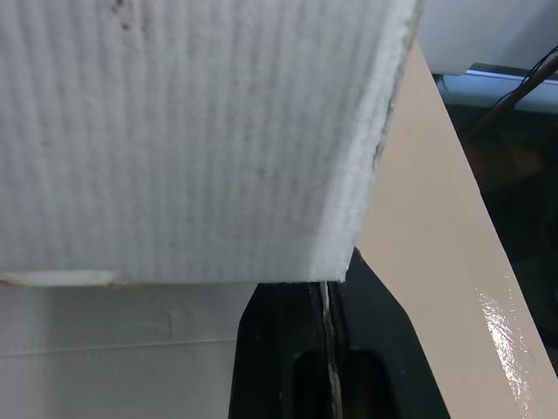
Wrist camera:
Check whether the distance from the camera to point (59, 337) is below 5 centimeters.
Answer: No.
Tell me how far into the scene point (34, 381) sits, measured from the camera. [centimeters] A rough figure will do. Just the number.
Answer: 11
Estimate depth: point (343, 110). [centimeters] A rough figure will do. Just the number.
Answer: 4
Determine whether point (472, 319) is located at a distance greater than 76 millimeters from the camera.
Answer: Yes.
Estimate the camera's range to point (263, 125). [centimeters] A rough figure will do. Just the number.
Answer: 4
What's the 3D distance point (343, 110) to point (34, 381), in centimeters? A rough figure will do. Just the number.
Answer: 13
